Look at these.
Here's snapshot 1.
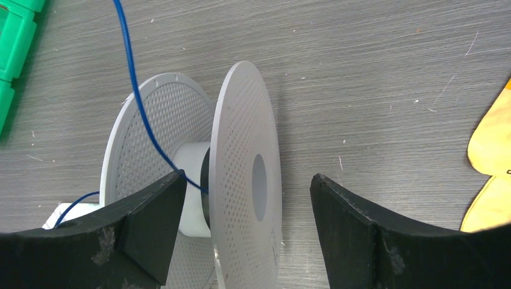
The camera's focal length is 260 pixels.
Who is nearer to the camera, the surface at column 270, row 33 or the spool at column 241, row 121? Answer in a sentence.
Of the surface at column 270, row 33 and the spool at column 241, row 121, the shallower in depth is the spool at column 241, row 121.
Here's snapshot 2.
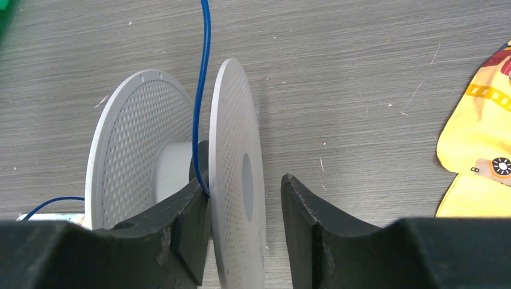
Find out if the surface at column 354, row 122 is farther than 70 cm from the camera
no
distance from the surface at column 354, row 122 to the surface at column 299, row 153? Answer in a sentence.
From the surface at column 354, row 122 to the surface at column 299, row 153 it is 7.3 cm.
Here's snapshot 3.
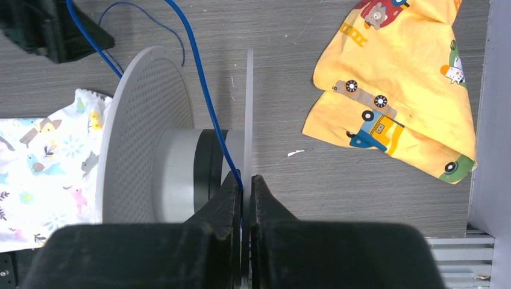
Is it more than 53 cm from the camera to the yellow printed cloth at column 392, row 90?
no
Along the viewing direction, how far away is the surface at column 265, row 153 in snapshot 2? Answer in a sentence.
The z-distance from the camera to the surface at column 265, row 153 in snapshot 2 is 31.6 cm.
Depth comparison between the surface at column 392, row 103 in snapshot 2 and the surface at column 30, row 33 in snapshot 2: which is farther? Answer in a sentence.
Given the surface at column 392, row 103 in snapshot 2 and the surface at column 30, row 33 in snapshot 2, the farther one from the lens is the surface at column 30, row 33 in snapshot 2.
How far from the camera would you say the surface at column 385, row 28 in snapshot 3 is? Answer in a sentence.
The depth of the surface at column 385, row 28 in snapshot 3 is 36.3 cm.
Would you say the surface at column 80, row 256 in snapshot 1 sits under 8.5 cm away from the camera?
yes
